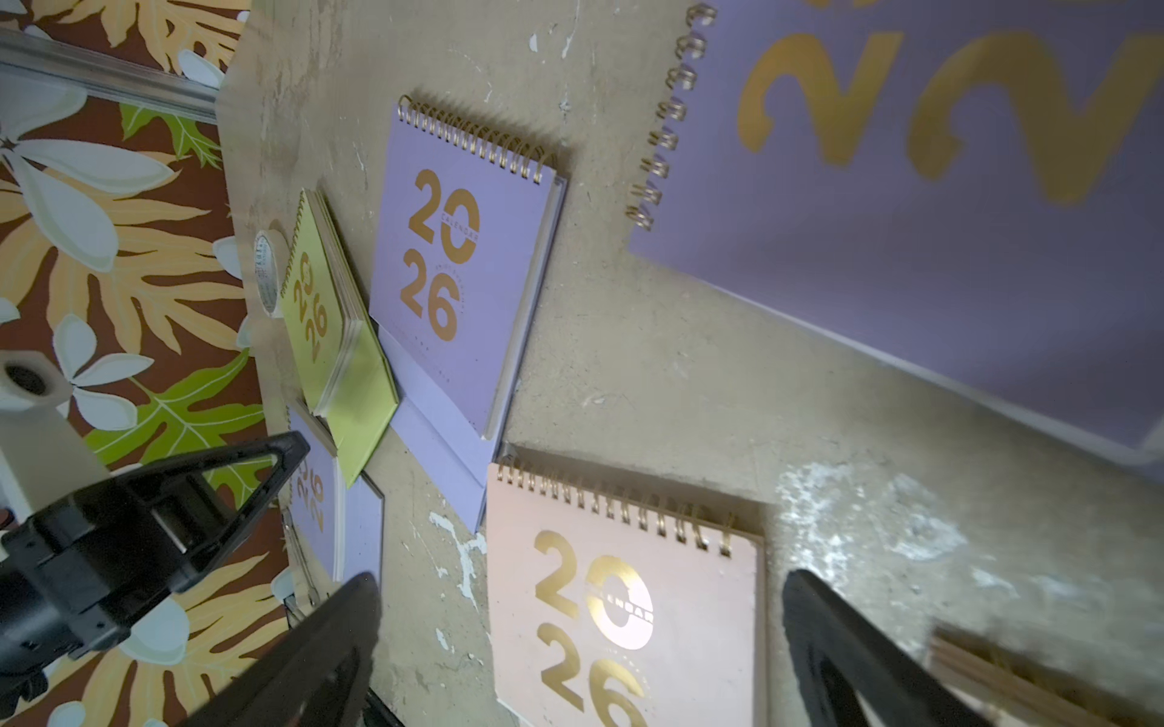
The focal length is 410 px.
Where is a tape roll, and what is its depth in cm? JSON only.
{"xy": [268, 240], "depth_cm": 44.5}
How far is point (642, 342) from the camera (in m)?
0.17
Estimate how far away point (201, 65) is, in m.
0.56
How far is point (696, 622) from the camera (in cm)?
15.8
